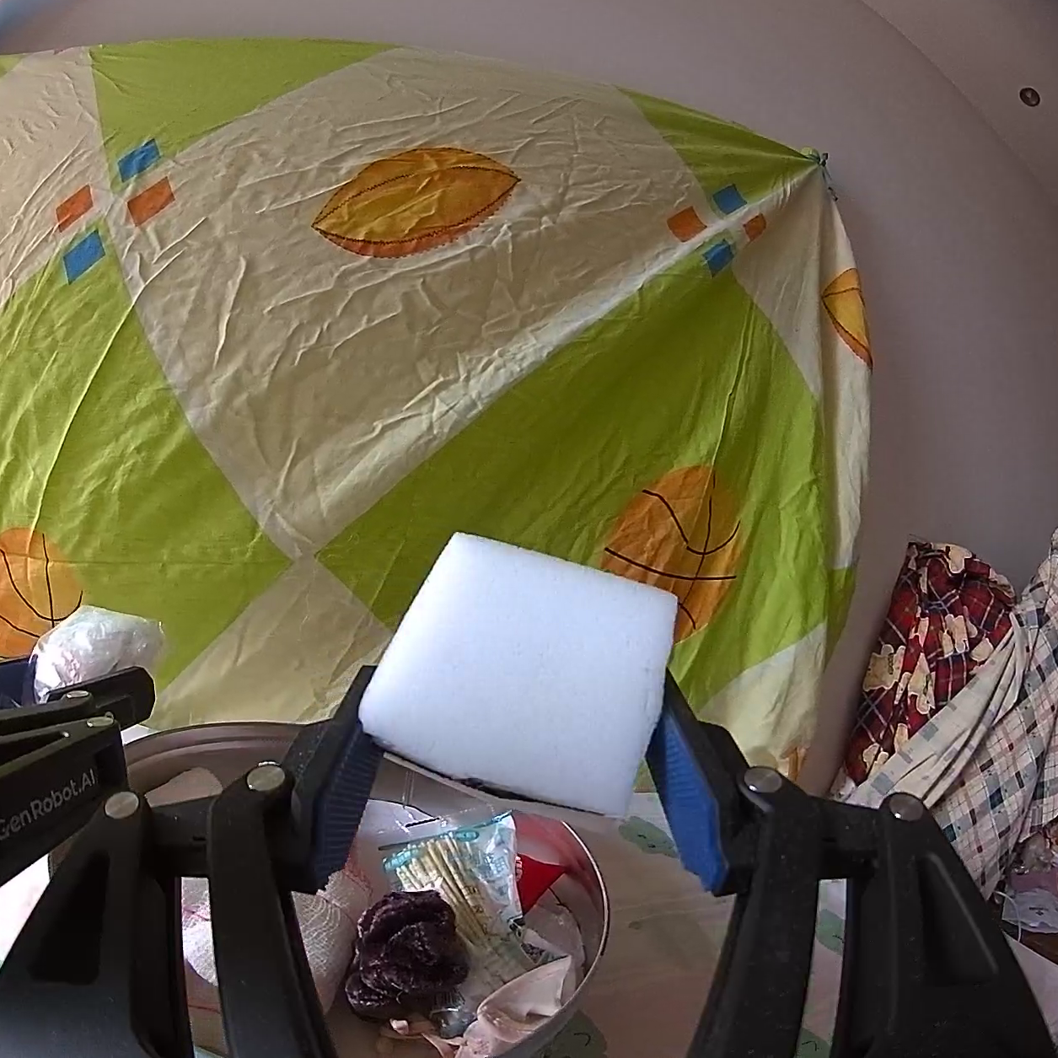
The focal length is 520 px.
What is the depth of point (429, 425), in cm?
35.9
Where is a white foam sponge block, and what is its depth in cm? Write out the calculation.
Position in the image: (521, 671)
Endpoints: (394, 636), (659, 711)
Apparent size = √((659 - 394)² + (711 - 636)²) = 275 px
Real size ≈ 5.8 cm
Depth = focal length · real size / apparent size = 520 · 5.8 / 275 = 11.0 cm
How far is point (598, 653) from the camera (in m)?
0.10
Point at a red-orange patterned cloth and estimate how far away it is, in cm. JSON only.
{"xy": [947, 622], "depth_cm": 48.5}
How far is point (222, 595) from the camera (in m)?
0.34
